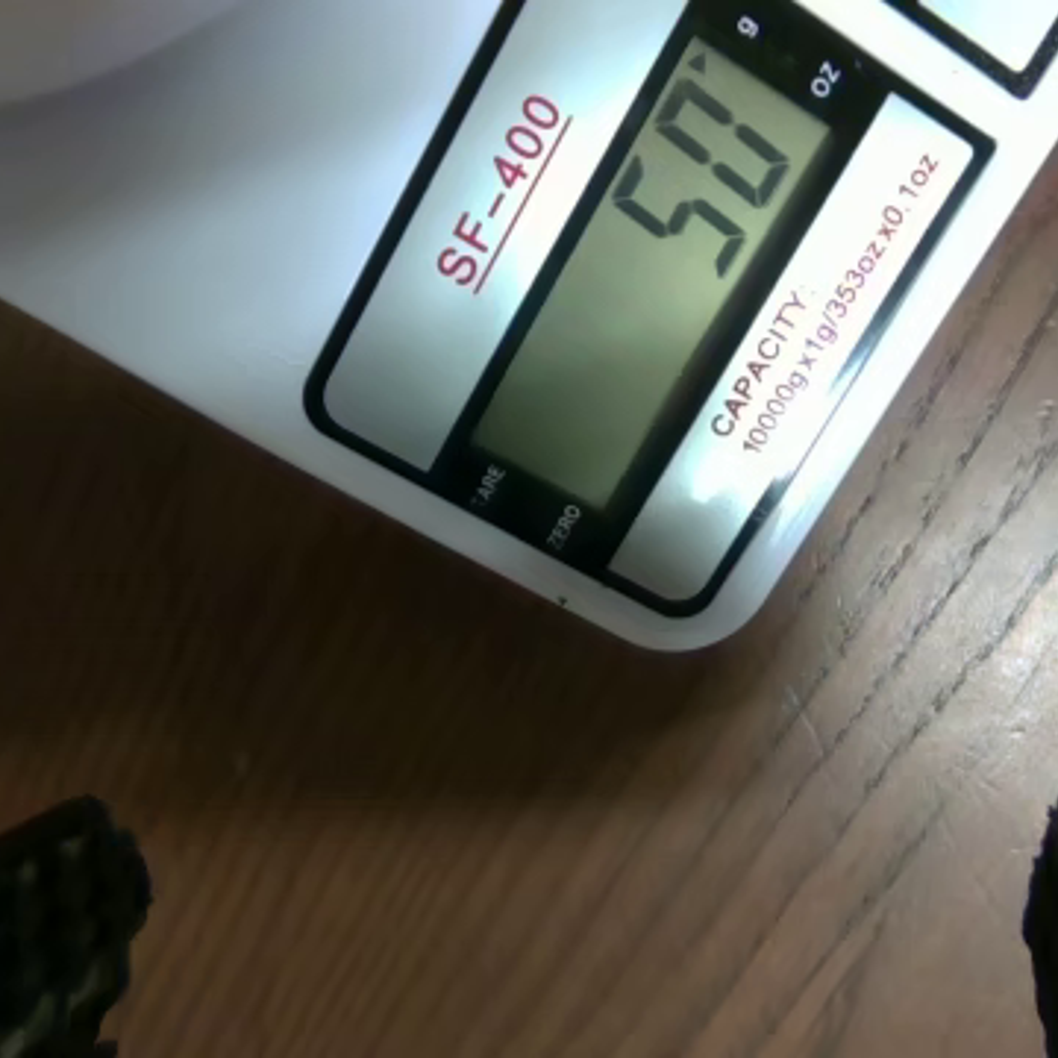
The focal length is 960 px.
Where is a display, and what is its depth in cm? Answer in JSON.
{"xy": [715, 166], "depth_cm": 11.1}
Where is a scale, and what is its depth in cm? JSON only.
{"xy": [539, 251], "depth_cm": 11.2}
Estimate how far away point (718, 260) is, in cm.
11.4
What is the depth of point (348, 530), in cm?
14.0
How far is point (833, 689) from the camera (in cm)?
14.2
